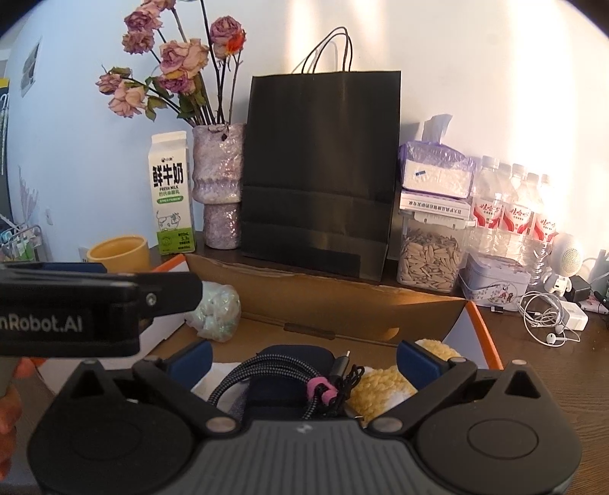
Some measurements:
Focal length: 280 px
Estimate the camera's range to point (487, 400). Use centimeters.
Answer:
5.7 cm
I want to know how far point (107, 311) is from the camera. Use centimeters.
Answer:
7.8 cm
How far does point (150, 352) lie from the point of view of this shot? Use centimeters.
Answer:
25.9 cm
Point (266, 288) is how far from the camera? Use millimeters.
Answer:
306 mm
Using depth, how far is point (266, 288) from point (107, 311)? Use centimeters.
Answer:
22.9 cm
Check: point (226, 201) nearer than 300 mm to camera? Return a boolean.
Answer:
false
